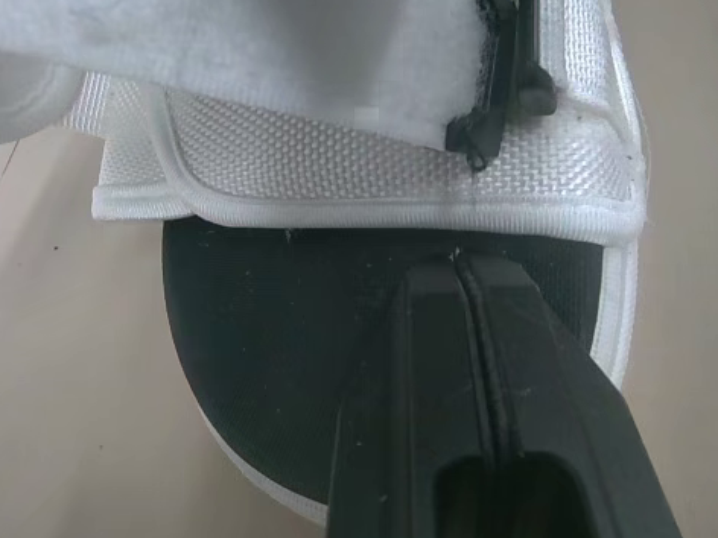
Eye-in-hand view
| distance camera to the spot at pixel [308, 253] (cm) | 11.1 |
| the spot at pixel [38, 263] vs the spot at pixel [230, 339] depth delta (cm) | 13.1 |
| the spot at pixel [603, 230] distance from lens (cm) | 8.8 |
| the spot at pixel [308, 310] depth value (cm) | 11.0 |
